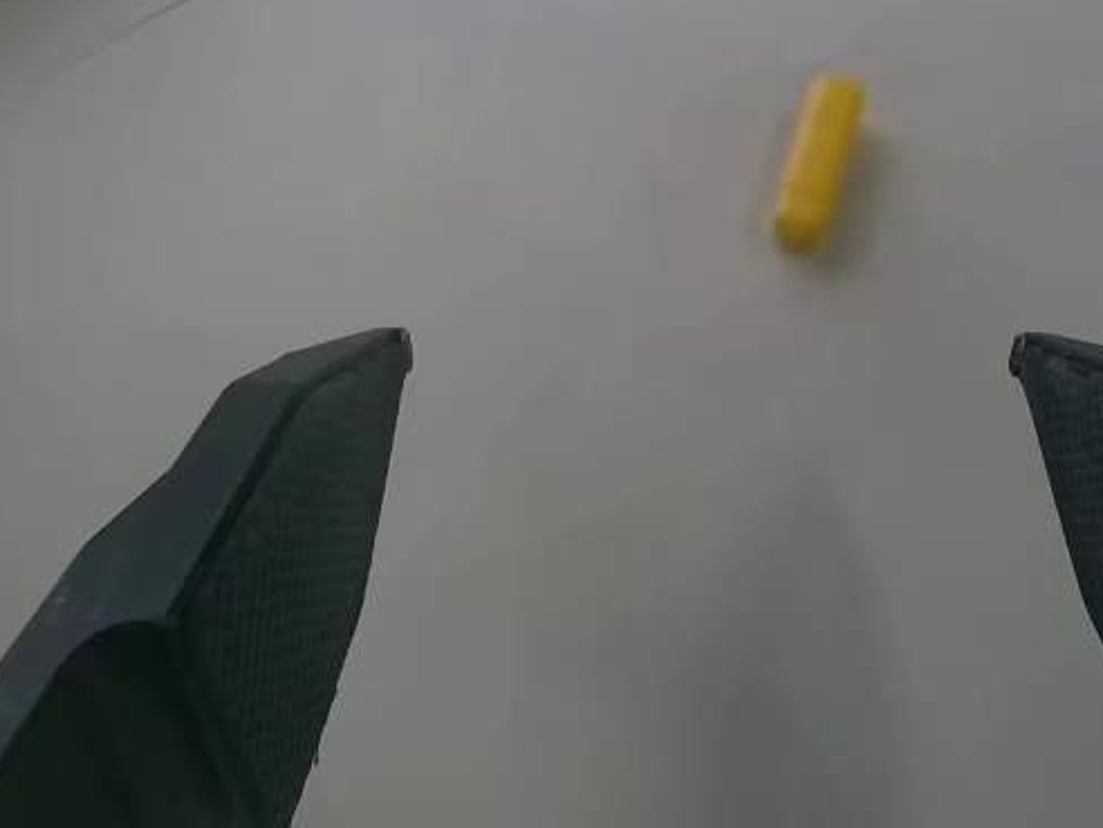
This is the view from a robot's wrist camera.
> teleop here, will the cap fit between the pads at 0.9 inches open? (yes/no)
Yes
